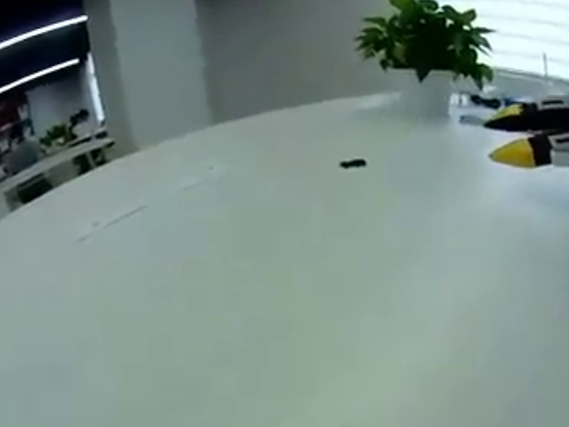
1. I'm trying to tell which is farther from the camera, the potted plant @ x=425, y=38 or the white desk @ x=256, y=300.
The potted plant.
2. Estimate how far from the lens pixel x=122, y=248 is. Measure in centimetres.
Around 33.2 cm.
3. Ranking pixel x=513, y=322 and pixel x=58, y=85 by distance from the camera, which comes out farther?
Pixel x=58, y=85.
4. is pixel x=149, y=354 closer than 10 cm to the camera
No.
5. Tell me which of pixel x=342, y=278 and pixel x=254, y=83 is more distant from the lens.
Pixel x=254, y=83.
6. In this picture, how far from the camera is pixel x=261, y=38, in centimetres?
Around 285.5 cm.
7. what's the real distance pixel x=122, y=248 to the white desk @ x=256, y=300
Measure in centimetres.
Around 18.6 cm.
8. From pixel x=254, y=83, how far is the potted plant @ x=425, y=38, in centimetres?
Around 249.1 cm.
